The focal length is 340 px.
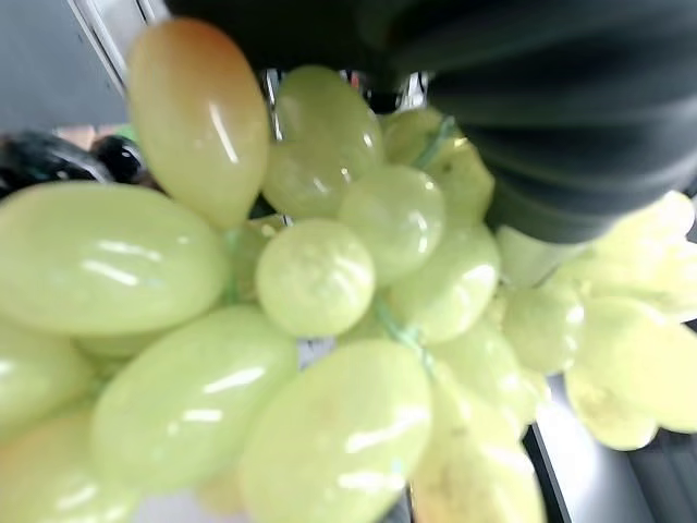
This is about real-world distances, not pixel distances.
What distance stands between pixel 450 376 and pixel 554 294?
4.4 centimetres

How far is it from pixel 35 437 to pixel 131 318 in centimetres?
3.0

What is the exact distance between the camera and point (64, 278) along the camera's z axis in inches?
2.15

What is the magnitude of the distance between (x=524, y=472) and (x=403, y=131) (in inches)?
3.36

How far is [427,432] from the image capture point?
0.212 ft

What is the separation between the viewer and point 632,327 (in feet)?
0.300

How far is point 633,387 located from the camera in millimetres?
90

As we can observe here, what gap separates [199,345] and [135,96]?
4.8cm

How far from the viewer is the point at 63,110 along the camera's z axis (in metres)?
0.621

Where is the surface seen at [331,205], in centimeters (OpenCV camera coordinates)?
(-0.6, -1.8, 7.9)

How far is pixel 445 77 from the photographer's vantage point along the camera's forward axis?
0.203 feet

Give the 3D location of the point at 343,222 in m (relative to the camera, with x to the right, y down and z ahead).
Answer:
(-0.003, -0.012, 0.073)

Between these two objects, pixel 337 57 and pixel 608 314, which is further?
pixel 608 314

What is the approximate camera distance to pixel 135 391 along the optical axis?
0.198 feet

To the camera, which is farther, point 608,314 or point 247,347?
point 608,314

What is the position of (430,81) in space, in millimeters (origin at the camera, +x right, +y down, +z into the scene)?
(14, -38, 65)

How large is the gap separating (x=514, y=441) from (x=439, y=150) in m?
0.072

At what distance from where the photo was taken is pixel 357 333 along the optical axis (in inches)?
2.83

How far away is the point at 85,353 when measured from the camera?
68 millimetres

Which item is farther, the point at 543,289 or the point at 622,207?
the point at 543,289

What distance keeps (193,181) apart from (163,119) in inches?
0.44
